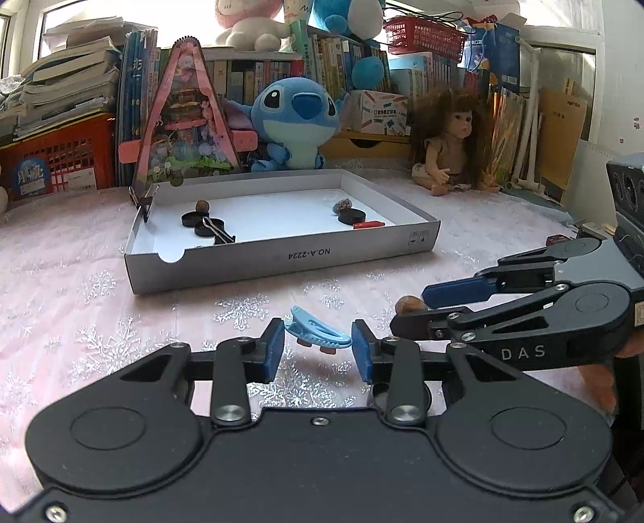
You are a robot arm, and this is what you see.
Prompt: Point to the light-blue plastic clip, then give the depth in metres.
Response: (318, 336), 0.155 m

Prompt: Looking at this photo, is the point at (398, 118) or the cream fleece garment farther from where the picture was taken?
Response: not visible

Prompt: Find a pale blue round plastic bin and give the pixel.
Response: not in frame

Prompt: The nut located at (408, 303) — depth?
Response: ~0.208 m

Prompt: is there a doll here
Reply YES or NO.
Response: YES

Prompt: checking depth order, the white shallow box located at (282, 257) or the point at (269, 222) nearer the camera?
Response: the white shallow box located at (282, 257)

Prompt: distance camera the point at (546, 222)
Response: ~0.475 m

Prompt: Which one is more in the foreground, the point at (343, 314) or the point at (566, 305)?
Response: the point at (566, 305)

